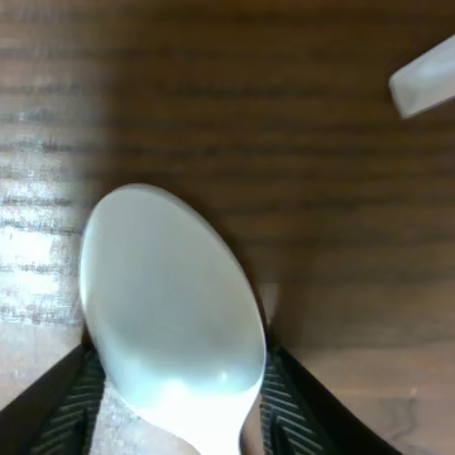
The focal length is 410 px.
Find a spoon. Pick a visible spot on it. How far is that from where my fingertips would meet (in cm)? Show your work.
Where the fingertips would meet: at (177, 376), depth ~ 9.5 cm
Spoon: at (169, 307), depth ~ 8.2 cm
Forward = object depth - fingertip depth = 8.2 - 9.5 = -1.3 cm
Right of the fingertips ~ -0.1 cm
Down from the fingertips ~ -1.8 cm
Straight-line distance = sqrt(forward**2 + right**2 + down**2) = sqrt((-1.3)**2 + (-0.1)**2 + (-1.8)**2) = 2.2 cm
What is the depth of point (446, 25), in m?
0.066
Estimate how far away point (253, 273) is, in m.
0.086
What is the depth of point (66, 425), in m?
0.071
